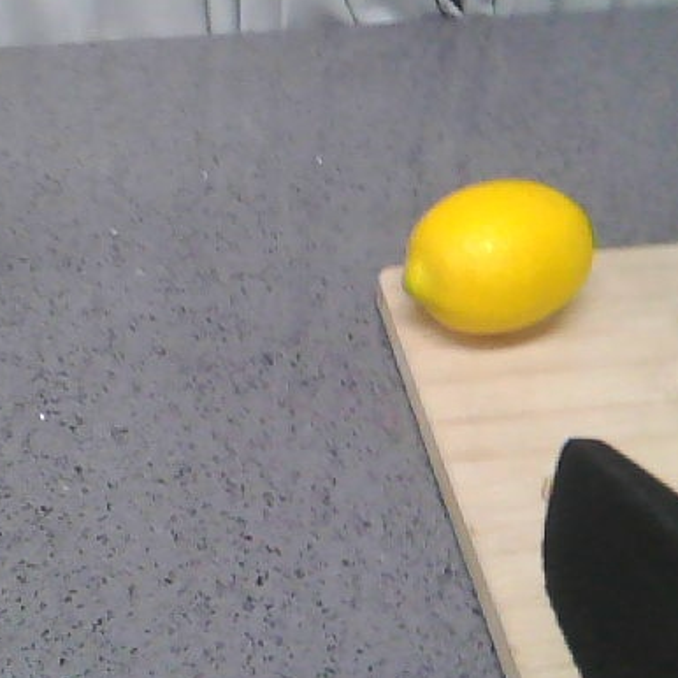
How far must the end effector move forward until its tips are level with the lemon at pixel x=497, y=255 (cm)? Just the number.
23.4
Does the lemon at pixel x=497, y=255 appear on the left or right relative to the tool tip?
right
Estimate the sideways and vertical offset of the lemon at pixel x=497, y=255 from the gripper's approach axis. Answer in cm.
right: 10.3 and down: 5.7
